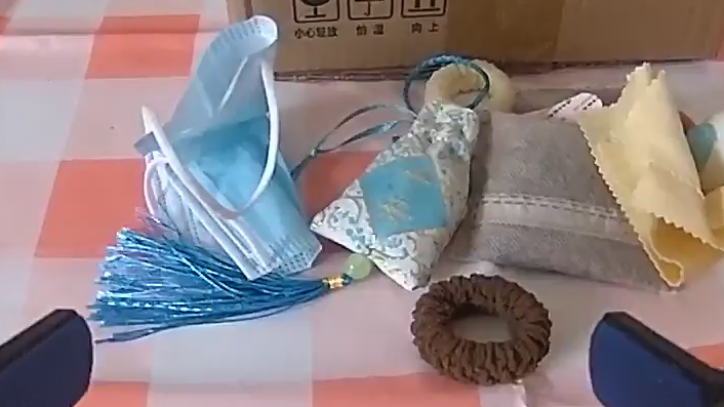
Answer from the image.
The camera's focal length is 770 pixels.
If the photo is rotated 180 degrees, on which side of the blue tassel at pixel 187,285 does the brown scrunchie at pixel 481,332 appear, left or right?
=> left
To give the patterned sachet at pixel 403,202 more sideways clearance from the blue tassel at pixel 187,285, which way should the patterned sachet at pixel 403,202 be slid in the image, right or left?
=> right
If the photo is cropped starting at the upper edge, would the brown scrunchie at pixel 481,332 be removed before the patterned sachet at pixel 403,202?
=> no
